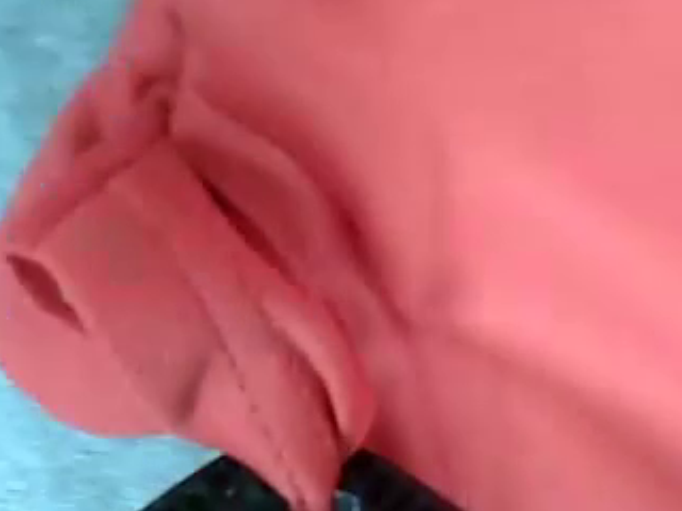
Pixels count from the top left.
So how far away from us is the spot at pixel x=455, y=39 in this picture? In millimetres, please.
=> 121 millimetres, roughly.
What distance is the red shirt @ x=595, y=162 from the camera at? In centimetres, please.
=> Around 12.4 centimetres.
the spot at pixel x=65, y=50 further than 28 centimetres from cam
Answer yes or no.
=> No
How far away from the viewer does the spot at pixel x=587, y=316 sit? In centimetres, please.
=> About 13.4 centimetres.
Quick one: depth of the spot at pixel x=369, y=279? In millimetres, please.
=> About 139 millimetres from the camera.
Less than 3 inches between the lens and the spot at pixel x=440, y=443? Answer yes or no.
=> No
